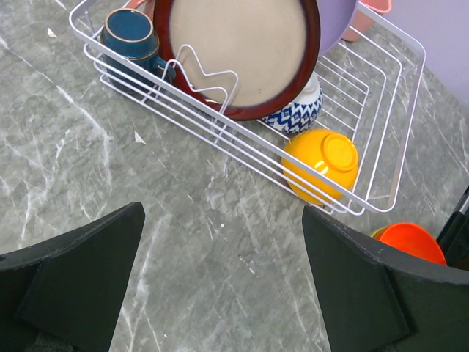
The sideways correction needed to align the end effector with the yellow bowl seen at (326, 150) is 0.122 meters right.
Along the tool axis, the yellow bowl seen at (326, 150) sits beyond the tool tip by 0.178 meters.
